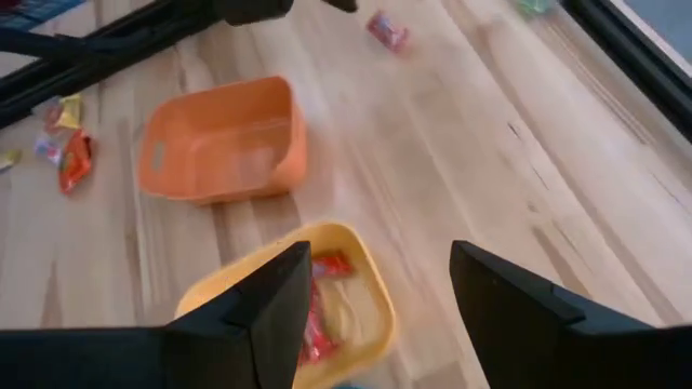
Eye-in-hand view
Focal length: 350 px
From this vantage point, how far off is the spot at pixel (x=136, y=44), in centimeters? approx. 46.5 cm
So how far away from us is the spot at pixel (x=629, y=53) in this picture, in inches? approx. 12.0 in
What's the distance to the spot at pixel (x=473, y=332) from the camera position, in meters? approx. 0.090 m
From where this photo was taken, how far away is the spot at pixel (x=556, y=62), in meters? approx. 0.331 m
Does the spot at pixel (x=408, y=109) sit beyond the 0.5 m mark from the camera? no
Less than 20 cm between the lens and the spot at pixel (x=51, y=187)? no
